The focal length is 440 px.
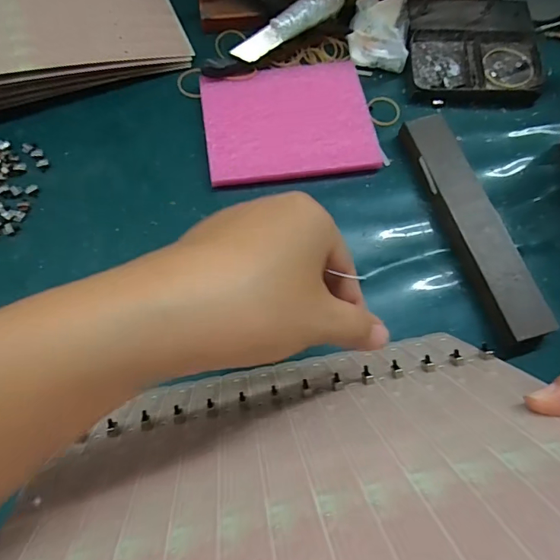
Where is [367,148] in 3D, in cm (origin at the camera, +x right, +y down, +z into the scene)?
(7.0, -10.6, 35.9)

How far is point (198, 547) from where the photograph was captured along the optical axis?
5.58 inches

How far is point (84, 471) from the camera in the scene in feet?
0.635

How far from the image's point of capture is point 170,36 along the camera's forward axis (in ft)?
1.310

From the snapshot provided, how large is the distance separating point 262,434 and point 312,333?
62mm

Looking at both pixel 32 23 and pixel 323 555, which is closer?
pixel 323 555

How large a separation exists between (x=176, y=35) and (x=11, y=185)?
0.647ft

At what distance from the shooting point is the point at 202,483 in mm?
174

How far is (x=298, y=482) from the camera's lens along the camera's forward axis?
16.6cm

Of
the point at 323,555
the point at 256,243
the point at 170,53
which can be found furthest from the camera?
the point at 170,53

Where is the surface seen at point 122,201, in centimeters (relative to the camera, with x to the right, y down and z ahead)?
(-12.3, -6.1, 34.3)

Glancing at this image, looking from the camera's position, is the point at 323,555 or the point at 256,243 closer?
the point at 323,555

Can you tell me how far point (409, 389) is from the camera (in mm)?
227

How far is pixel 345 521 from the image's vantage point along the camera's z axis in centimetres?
14.3

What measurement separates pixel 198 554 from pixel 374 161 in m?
0.301

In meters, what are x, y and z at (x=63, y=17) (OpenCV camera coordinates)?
(-0.186, -0.226, 0.379)

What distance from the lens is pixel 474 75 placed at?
390 millimetres

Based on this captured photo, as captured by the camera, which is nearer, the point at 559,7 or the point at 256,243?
the point at 256,243

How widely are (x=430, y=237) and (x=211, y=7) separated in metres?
0.288

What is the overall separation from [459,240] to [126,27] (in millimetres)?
337

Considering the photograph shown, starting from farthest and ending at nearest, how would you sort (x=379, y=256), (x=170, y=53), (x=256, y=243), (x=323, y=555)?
1. (x=170, y=53)
2. (x=379, y=256)
3. (x=256, y=243)
4. (x=323, y=555)

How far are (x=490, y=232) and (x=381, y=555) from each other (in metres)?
0.256

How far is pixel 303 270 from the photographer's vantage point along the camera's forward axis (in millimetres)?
173
